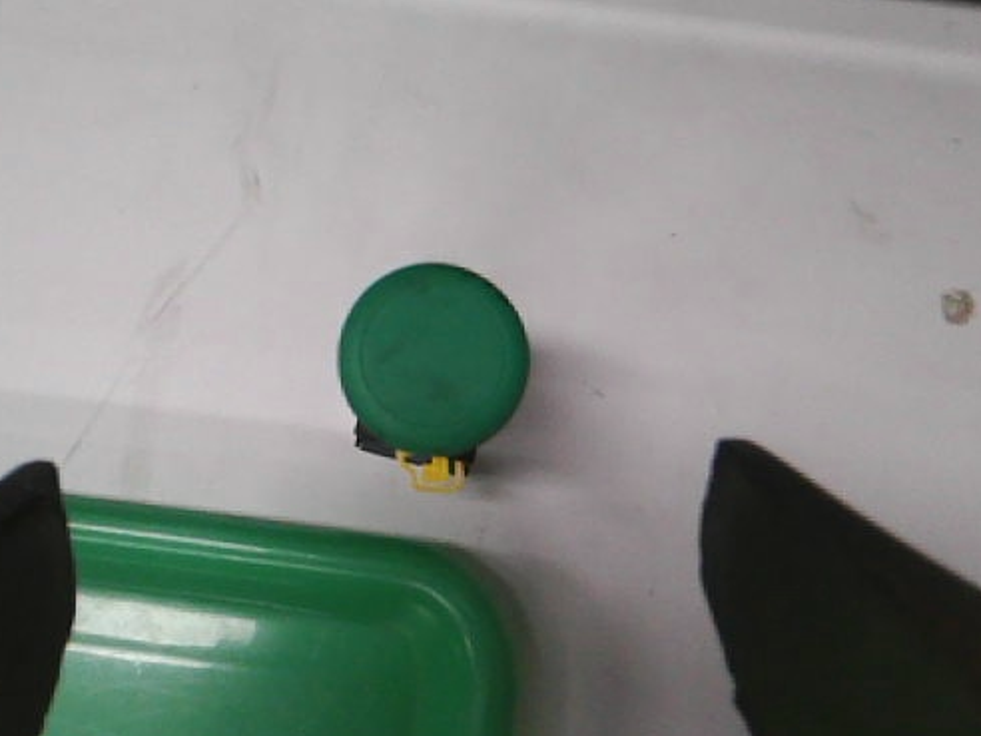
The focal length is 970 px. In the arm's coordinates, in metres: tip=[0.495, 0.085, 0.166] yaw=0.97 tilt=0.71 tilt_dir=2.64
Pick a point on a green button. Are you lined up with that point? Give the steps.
Green button: pixel (435, 368)
Spot straight below the gripper: (439, 567)
Offset right in the picture ≈ 0.003 m
Offset up in the picture ≈ 0.033 m
Picture right, in the arm's axes = (cos(yaw), sin(yaw)) = (cos(0.97), sin(0.97)) = (0.565, 0.825)
Picture up, in the arm's axes = (-sin(yaw), cos(yaw)) = (-0.825, 0.565)
Move = offset right * picture right + offset up * picture up = 0.003 * (0.565, 0.825) + 0.033 * (-0.825, 0.565) = (-0.026, 0.021) m
Goal = tip + move = (0.495, 0.085) + (-0.026, 0.021) = (0.469, 0.106) m
Length of the move = sqrt((-0.026)^2 + 0.021^2) = 0.033 m
Lined up (within 0.02 m)? 0.033 >= 0.02, so no
